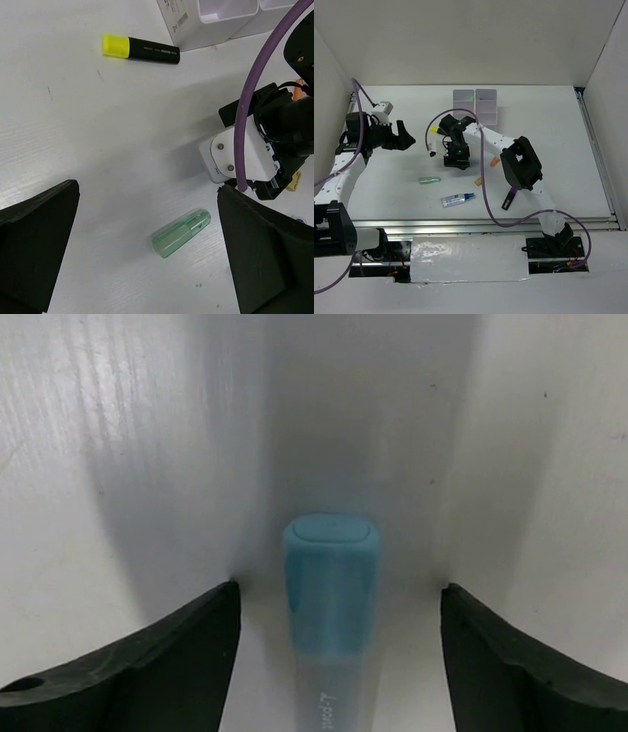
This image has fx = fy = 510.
Tell me how far into the scene the light-blue marker at [332, 634] sits, measured from the camera. Round it.
It's about 5 in away.
